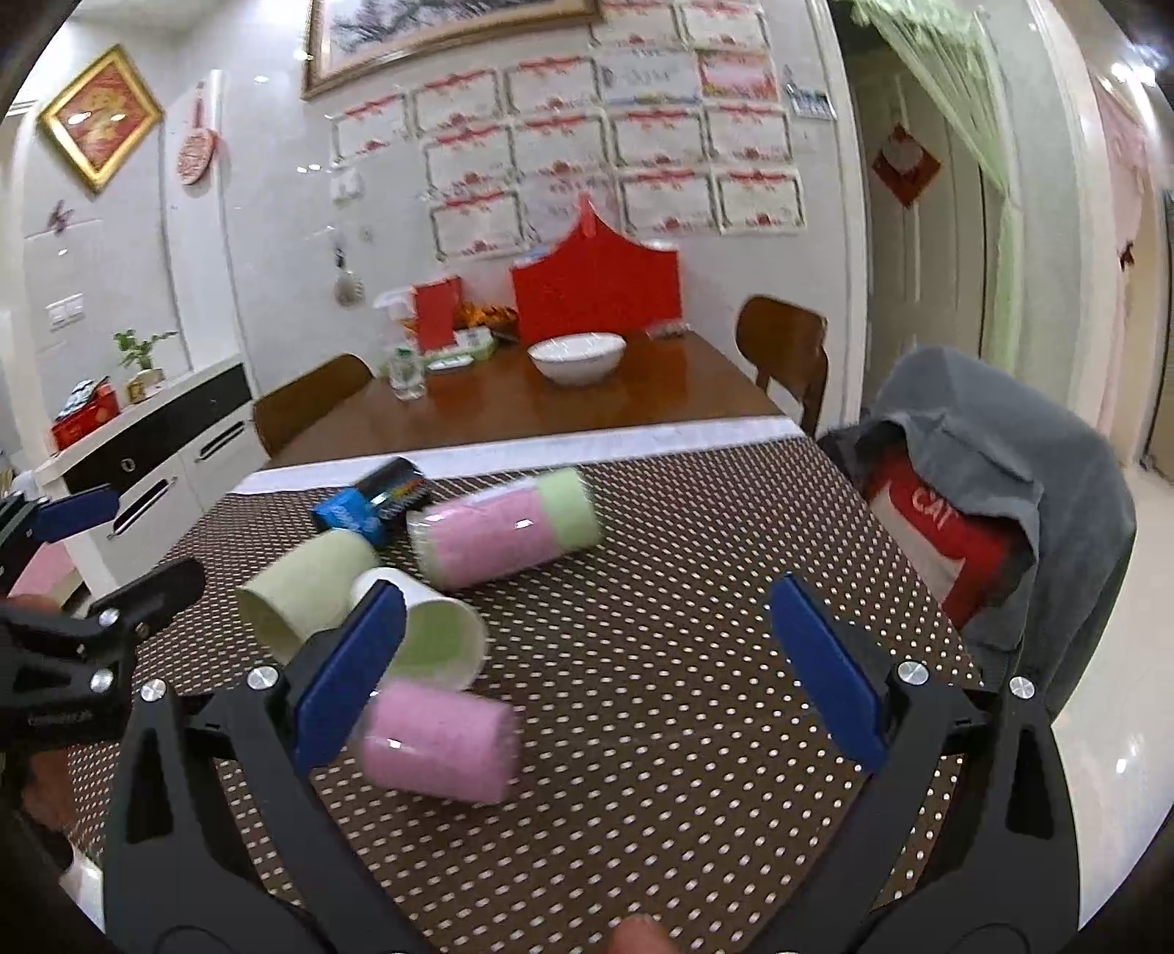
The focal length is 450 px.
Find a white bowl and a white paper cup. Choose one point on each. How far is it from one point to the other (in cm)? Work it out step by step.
White bowl: at (572, 359), depth ≈ 73.5 cm
White paper cup: at (442, 650), depth ≈ 24.9 cm
Offset across the image ≈ 28.4 cm
Depth offset = 73.5 − 24.9 = 48.6 cm
Total distance = √(offset across the image² + depth offset²) = √(28.4² + 48.6²) = 56.3 cm
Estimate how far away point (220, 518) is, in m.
0.480
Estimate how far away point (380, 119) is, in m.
0.987
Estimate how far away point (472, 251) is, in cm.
119.3
